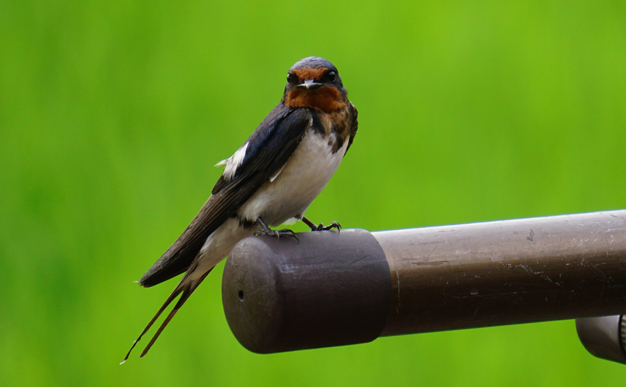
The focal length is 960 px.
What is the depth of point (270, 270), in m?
0.339
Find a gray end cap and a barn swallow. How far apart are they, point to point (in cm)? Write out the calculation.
Gray end cap: pixel (306, 290), depth ≈ 33.6 cm
Barn swallow: pixel (265, 179), depth ≈ 44.4 cm
Offset in the image plane ≈ 4.5 cm
Depth offset = 44.4 - 33.6 = 10.8 cm
Distance = √(offset in the image plane² + depth offset²) = √(4.5² + 10.8²) = 11.7 cm
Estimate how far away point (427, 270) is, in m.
0.344
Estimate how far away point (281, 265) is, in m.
0.340
